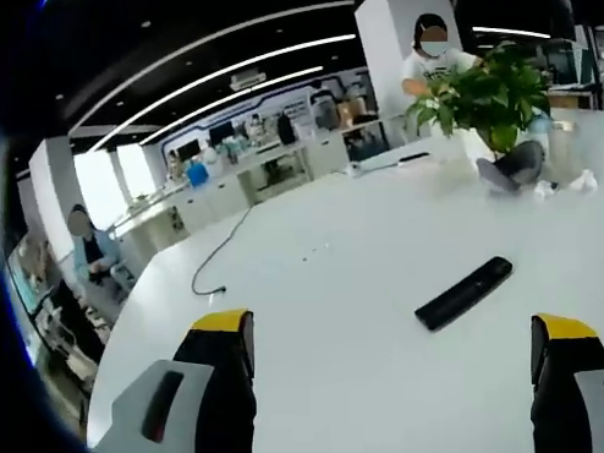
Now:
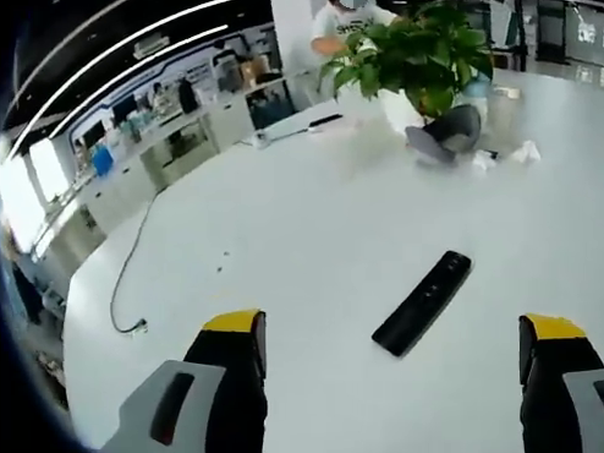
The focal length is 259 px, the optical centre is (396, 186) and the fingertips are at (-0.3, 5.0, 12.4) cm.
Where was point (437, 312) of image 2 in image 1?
[474, 301]
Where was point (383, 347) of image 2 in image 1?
[422, 322]
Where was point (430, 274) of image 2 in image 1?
[476, 273]
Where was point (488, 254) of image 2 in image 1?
[531, 263]
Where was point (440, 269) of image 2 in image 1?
[485, 270]
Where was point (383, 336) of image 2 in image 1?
[424, 313]
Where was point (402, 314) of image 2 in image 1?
[445, 299]
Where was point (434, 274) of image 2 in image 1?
[479, 273]
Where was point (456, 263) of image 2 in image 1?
[499, 266]
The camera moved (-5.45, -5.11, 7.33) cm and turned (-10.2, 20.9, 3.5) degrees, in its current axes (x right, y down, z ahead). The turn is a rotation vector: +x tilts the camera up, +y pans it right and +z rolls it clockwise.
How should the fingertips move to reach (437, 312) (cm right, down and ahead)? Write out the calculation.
Same point in image 1: (474, 301)
Lens distortion: large, but it mostly cancels out here
With the camera's turn undone = (474, 301) rotated by (10.2, -20.9, -3.5) degrees = (380, 244)
Parallax in y = 244 - 312 = -68 px
Pixels from centre = 244 - 186 = 58 px
Depth = (focal length × move down - pixels from centre × move ahead) / parallax = (259 × (-5.11) - 58 × 7.33) / (-68) = (-1323.49 - 425.14) / (-68) = -1748.63 / (-68) = 25.7 cm
Right of the camera ≈ 4.4 cm
Down from the camera ≈ 13.8 cm
Offset = (right, down, depth) - fingertips = (4.4, 13.8, 25.7) - (-0.3, 5.0, 12.4) = (4.7, 8.8, 13.3) cm
If I closed now, would that point be between the fingertips? no
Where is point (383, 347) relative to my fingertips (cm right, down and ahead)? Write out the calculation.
Same point in image 1: (422, 322)
Lens distortion: too large to triangulate
Depth by eye ≈ 22.8 cm
Right of the camera ≈ -1.4 cm
Down from the camera ≈ 16.3 cm
Offset = (right, down, depth) - fingertips = (-1.4, 16.3, 22.8) - (-0.3, 5.0, 12.4) = (-1.1, 11.3, 10.4) cm
If I closed now, would that point be between the fingertips? no
